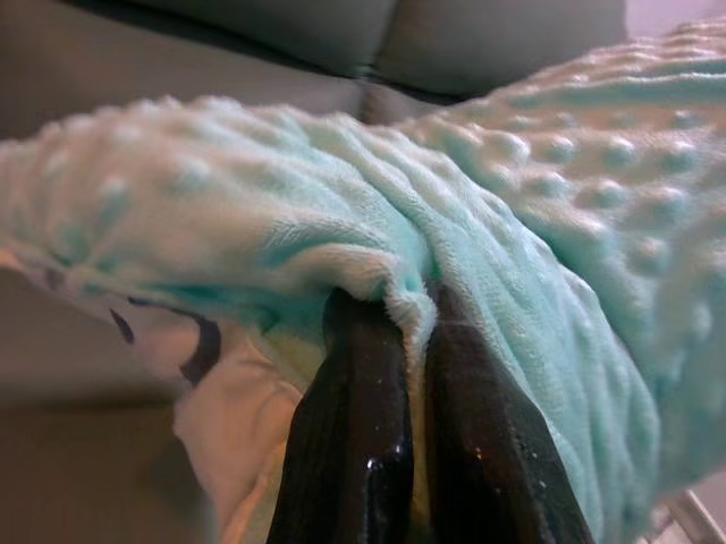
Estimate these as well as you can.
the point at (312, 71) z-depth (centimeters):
83.2
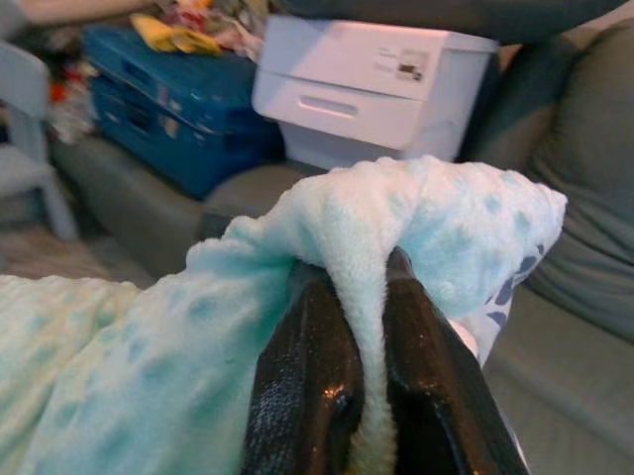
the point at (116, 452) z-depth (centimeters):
8.8
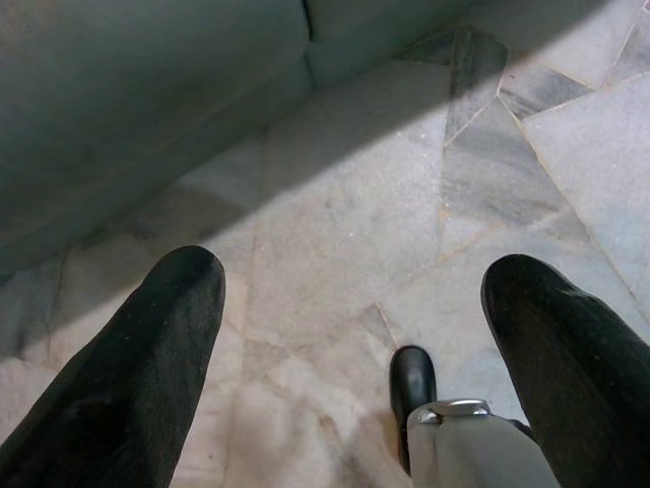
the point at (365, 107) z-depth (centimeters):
69.9
